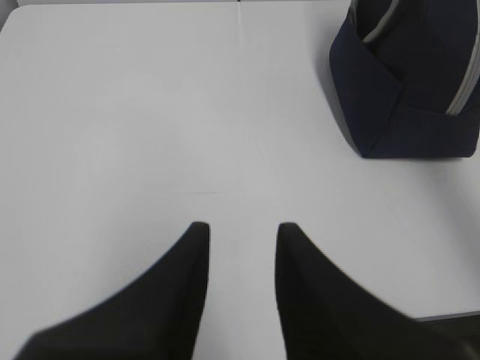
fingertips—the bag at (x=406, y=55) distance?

0.340 meters.

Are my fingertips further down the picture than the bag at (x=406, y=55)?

Yes.

